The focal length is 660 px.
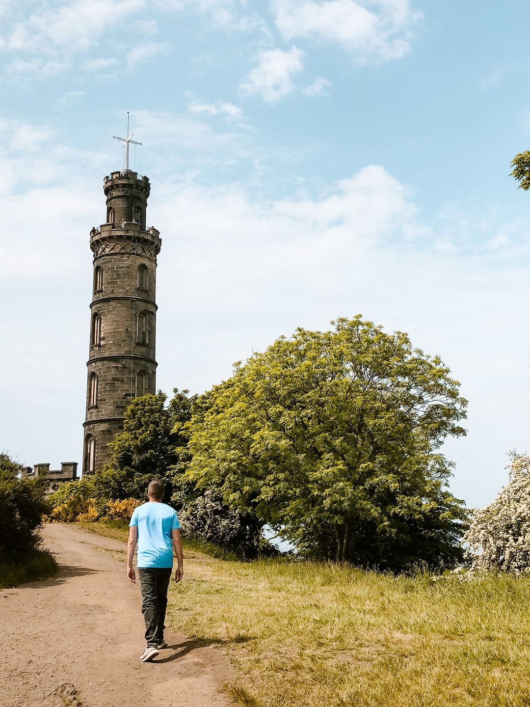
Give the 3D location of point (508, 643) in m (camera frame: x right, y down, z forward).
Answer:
(3.00, 3.56, 8.37)

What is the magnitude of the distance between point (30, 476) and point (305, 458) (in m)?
8.08

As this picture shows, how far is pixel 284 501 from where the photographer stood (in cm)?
2274

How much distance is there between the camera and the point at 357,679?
23.5ft

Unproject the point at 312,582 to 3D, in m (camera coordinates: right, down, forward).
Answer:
(1.07, 5.12, 15.28)

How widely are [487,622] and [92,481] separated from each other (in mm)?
35140

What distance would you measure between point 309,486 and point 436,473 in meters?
3.90

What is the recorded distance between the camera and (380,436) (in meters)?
20.7

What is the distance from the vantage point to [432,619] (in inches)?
387

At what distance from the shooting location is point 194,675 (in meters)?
7.63

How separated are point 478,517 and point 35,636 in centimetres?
1046

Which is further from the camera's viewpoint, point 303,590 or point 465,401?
point 465,401

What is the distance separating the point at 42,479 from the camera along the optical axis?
56.2ft

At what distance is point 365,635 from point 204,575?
839cm

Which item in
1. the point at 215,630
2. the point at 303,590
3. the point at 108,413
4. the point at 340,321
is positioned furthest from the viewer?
the point at 108,413

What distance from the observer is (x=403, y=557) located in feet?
80.8

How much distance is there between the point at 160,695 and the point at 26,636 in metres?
3.48

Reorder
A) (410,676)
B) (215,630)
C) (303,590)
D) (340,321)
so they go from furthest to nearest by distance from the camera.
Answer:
(340,321), (303,590), (215,630), (410,676)

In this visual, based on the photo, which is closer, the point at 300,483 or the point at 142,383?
the point at 300,483

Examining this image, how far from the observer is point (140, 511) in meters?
9.07

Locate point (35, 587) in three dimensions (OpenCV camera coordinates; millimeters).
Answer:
(-4532, 4610, 13517)

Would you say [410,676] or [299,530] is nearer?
[410,676]

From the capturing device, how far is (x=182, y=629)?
9666 mm
